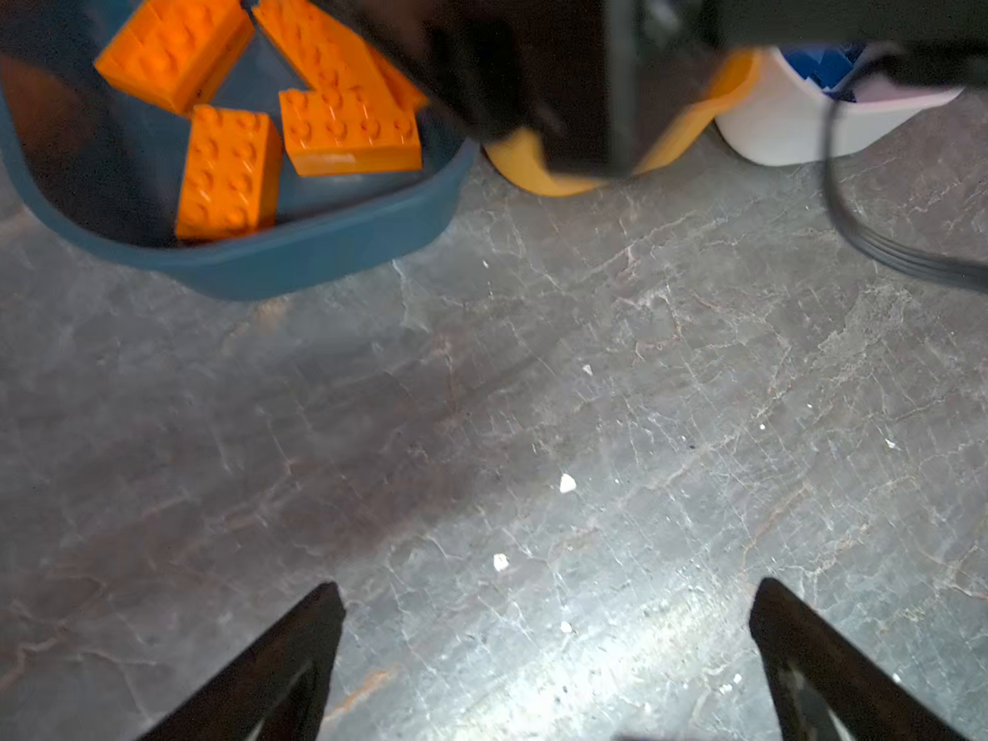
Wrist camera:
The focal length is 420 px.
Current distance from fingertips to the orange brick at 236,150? Roughly 22.7 cm.
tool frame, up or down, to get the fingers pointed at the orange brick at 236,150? Up.
